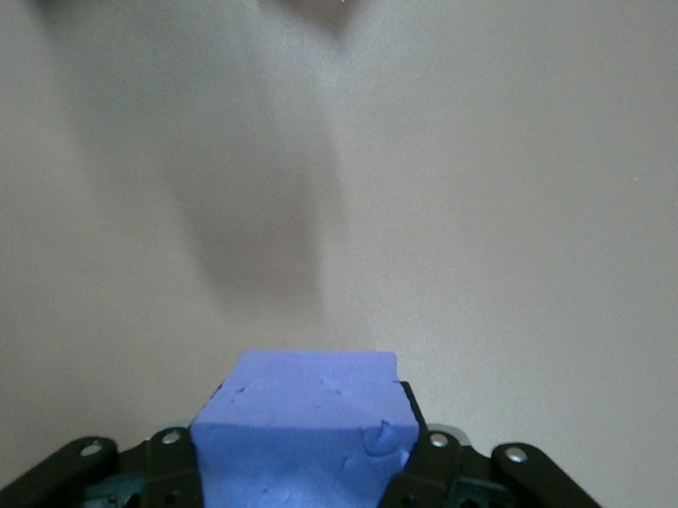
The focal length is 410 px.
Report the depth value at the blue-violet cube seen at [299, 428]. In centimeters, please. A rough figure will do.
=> The depth is 11 cm.
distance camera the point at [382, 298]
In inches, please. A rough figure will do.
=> 11 in, roughly.
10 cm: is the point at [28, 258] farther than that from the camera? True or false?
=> True
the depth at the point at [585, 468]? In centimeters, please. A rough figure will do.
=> Approximately 30 cm.
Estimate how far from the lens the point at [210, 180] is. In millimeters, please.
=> 258 mm or so.
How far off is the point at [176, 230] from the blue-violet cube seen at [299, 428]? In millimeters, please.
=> Around 187 mm, point to point.
